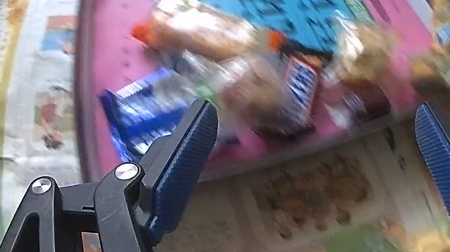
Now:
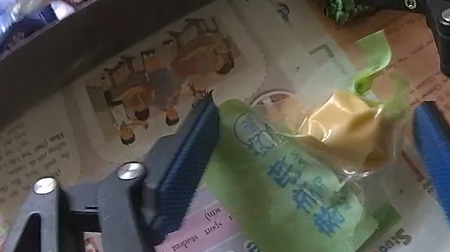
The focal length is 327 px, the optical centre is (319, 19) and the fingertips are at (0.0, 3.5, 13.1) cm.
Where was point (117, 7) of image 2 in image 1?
[309, 153]
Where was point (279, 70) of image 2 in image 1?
[394, 204]
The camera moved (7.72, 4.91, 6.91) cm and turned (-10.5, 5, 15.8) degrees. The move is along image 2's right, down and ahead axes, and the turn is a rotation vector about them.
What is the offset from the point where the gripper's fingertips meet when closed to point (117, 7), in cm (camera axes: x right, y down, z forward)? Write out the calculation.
Match in image 1: (309, 153)
Lens distortion: too large to triangulate
Depth by eye: about 11.5 cm
Right of the camera: about -8.3 cm
Down from the camera: about -0.5 cm
From the fingertips = (right, down, depth) - fingertips = (-8.3, -0.5, 11.5) - (0.0, 3.5, 13.1) = (-8.3, -4.0, -1.6) cm
Would the fingertips close on that exact spot? no
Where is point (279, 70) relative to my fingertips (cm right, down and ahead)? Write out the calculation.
Match in image 1: (394, 204)
Lens distortion: too large to triangulate
Depth by eye: about 14.3 cm
Right of the camera = (x - centre x) * depth / focal length = (279 - 319) * 14.3 / 327 = -1.7 cm
Down from the camera = (y - centre y) * depth / focal length = (70 - 19) * 14.3 / 327 = 2.2 cm
From the fingertips = (right, down, depth) - fingertips = (-1.7, 2.2, 14.3) - (0.0, 3.5, 13.1) = (-1.7, -1.3, 1.2) cm
Would the fingertips close on that exact spot? no
